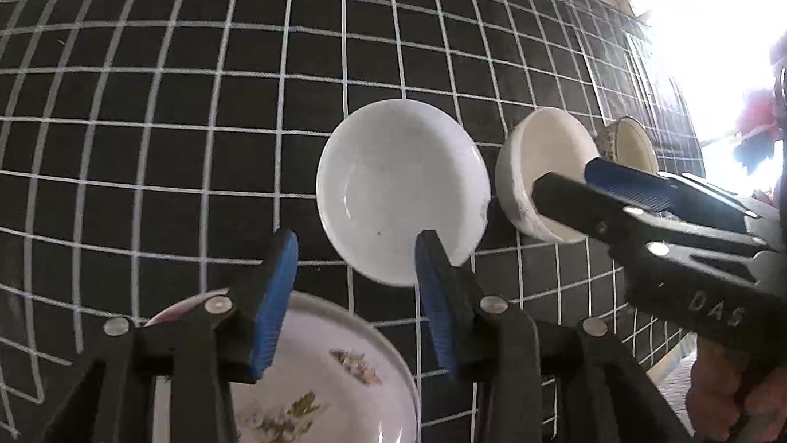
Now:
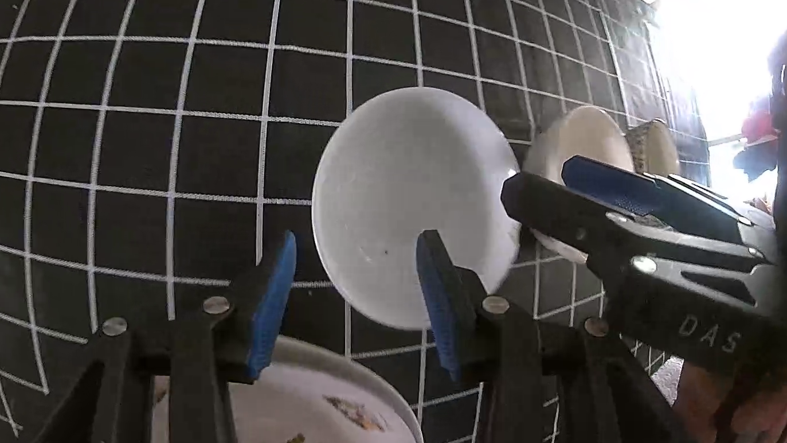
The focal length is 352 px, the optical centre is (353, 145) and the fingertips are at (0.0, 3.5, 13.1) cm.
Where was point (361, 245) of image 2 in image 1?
[359, 227]
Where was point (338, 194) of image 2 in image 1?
[336, 187]
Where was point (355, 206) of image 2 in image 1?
[351, 196]
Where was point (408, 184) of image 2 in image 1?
[394, 179]
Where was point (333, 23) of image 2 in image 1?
[331, 55]
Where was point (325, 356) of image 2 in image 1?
[330, 308]
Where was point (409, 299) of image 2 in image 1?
[401, 268]
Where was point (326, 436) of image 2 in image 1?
[333, 392]
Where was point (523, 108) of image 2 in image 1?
[496, 117]
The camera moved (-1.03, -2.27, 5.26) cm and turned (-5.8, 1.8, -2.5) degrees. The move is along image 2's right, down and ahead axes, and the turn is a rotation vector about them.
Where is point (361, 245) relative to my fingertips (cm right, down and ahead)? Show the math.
In image 1: (359, 227)
Lens distortion: small
Without the rotation = (359, 227) rotated by (5.8, -1.8, 2.5) degrees = (345, 190)
Disparity in y = 190 - 245 = -55 px
Pixels from centre = 190 - 145 = 45 px
Depth = (focal length × move down - pixels from centre × move ahead) / disparity = (352 × (-2.27) - 45 × 5.26) / (-55) = (-799.04 - 236.7) / (-55) = -1035.74 / (-55) = 18.8 cm
Right of the camera = (x - centre x) × depth / focal length = (361 - 353) × 18.8 / 352 = 0.4 cm
Down from the camera = (y - centre y) × depth / focal length = (245 - 145) × 18.8 / 352 = 5.3 cm
Offset = (right, down, depth) - fingertips = (0.4, 5.3, 18.8) - (0.0, 3.5, 13.1) = (0.4, 1.8, 5.7) cm
Between the fingers? no
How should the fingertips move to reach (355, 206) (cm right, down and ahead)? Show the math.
In image 1: (351, 196)
Lens distortion: small
Without the rotation = (351, 196) rotated by (5.8, -1.8, 2.5) degrees = (339, 160)
Disparity in y = 160 - 206 = -46 px
Pixels from centre = 160 - 145 = 15 px
Depth = (focal length × move down - pixels from centre × move ahead) / disparity = (352 × (-2.27) - 15 × 5.26) / (-46) = (-799.04 - 78.9) / (-46) = -877.94 / (-46) = 19.1 cm
Right of the camera = (x - centre x) × depth / focal length = (355 - 353) × 19.1 / 352 = 0.1 cm
Down from the camera = (y - centre y) × depth / focal length = (206 - 145) × 19.1 / 352 = 3.3 cm
Offset = (right, down, depth) - fingertips = (0.1, 3.3, 19.1) - (0.0, 3.5, 13.1) = (0.1, -0.2, 6.0) cm
Between the fingers? no
